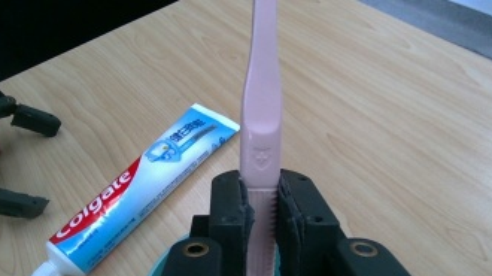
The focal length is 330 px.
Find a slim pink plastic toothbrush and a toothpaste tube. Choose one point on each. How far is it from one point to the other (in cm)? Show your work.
Slim pink plastic toothbrush: pixel (260, 133), depth ≈ 9.4 cm
Toothpaste tube: pixel (97, 227), depth ≈ 23.9 cm
Gap in the image plane ≈ 11.8 cm
Depth gap = 23.9 − 9.4 = 14.5 cm
Distance = √(gap in the image plane² + depth gap²) = √(11.8² + 14.5²) = 18.7 cm
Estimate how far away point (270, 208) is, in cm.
10.0
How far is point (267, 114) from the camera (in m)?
0.09
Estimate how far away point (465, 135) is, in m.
0.30
